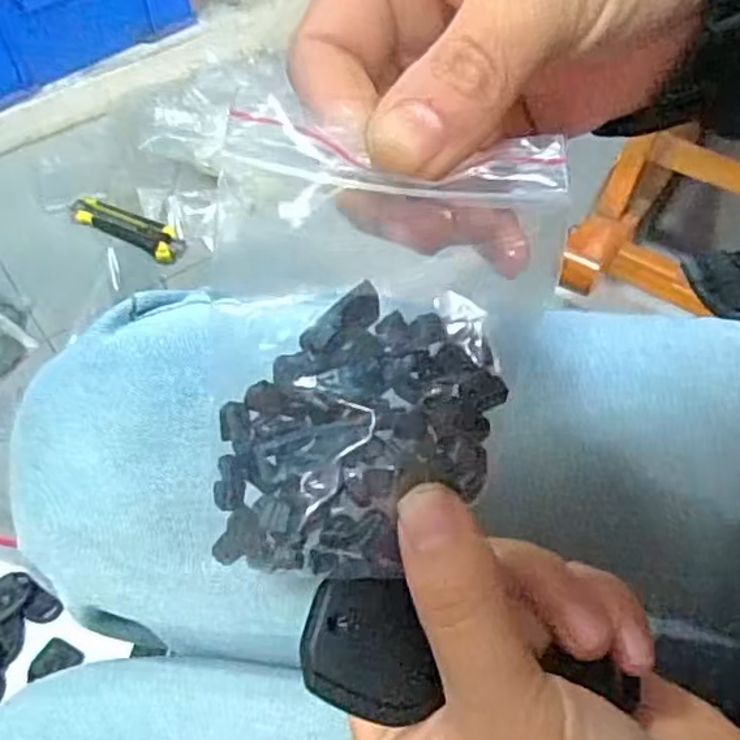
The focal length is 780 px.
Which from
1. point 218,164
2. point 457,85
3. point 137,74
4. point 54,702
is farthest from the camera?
point 137,74

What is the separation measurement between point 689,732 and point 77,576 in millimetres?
163

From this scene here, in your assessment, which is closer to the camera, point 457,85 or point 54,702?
point 457,85

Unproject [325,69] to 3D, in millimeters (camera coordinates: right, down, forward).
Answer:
(-9, -60, 156)

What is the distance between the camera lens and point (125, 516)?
21.3 centimetres

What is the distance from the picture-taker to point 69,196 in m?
0.856

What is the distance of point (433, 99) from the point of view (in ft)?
0.463

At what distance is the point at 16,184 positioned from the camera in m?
0.854

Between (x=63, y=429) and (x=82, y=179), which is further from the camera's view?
(x=82, y=179)

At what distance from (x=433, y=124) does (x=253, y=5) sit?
0.945 metres

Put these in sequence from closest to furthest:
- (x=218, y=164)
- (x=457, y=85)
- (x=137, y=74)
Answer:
(x=457, y=85), (x=218, y=164), (x=137, y=74)

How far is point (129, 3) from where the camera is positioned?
88.3 cm

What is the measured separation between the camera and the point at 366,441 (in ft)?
0.565

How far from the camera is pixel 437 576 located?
159 mm

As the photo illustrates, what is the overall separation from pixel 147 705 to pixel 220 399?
0.085 meters

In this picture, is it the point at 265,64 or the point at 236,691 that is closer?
the point at 236,691

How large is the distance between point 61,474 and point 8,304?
63.0 centimetres

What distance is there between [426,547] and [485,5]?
0.107 meters

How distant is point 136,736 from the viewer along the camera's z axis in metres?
0.198

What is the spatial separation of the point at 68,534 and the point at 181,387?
5.2cm

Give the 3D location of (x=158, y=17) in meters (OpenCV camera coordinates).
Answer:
(-0.249, -0.414, 0.913)

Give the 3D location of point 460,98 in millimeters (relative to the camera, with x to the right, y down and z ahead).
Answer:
(16, -49, 141)

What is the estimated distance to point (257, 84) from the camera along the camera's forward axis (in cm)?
88.9
